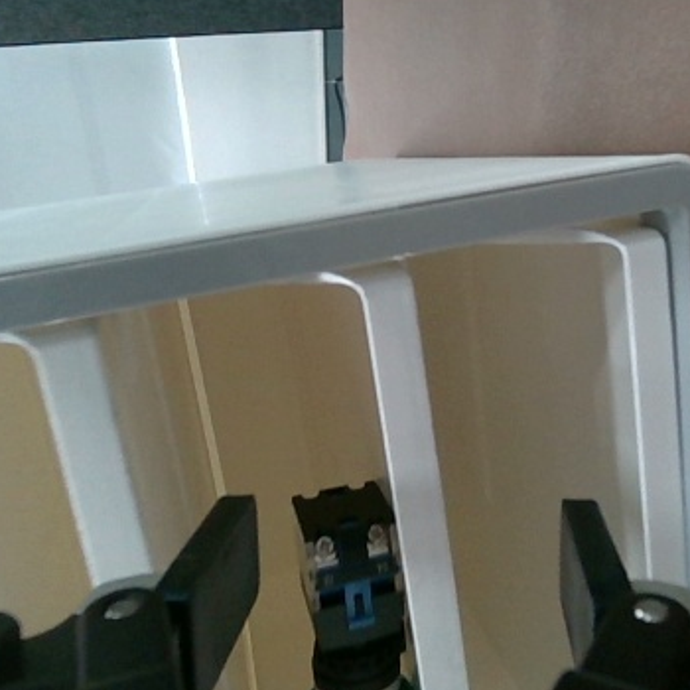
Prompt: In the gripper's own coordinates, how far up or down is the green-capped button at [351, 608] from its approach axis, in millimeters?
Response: 50 mm down

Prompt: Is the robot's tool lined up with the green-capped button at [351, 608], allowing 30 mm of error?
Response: no

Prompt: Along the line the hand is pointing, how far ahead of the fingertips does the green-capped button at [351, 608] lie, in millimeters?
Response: 71 mm

